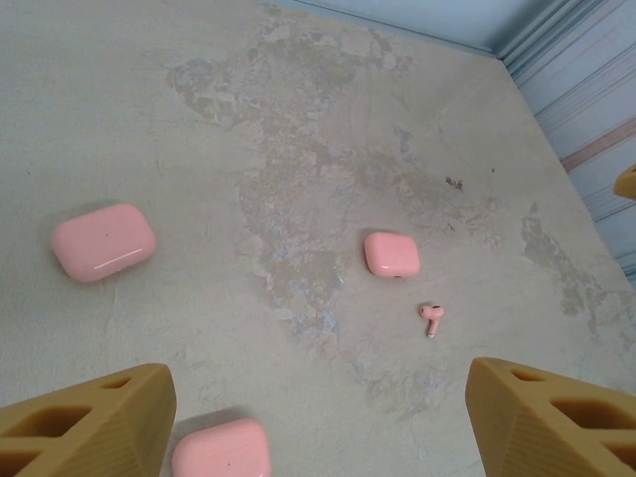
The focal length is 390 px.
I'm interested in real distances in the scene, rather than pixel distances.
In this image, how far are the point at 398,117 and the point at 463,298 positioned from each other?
9.68 inches

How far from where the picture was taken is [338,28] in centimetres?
53.3

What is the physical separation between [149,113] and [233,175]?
0.291 ft

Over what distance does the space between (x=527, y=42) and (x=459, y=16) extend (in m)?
0.150

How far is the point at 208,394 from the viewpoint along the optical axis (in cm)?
26.5

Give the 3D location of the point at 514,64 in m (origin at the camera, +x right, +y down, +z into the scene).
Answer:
(0.416, -0.357, 0.796)

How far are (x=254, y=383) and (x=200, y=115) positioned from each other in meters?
0.242

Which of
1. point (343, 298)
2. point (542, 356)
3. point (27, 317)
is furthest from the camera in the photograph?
point (542, 356)

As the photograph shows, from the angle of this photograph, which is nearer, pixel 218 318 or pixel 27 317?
pixel 27 317

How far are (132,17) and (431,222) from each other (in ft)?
1.242

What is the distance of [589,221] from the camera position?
0.642 metres

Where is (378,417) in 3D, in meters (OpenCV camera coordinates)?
(0.053, 0.149, 0.316)

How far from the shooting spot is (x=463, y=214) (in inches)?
19.17

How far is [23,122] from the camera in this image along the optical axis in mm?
283

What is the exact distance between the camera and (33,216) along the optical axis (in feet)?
0.856

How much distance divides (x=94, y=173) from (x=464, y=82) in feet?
1.910

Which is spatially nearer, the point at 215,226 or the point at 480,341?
the point at 215,226

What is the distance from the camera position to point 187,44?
392 mm

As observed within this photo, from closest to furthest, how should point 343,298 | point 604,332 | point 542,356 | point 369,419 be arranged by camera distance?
point 369,419 → point 343,298 → point 542,356 → point 604,332

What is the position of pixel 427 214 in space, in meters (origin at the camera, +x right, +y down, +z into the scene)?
(0.133, -0.026, 0.453)

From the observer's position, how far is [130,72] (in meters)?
0.346

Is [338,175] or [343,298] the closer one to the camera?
[343,298]

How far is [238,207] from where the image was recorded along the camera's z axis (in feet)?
1.111
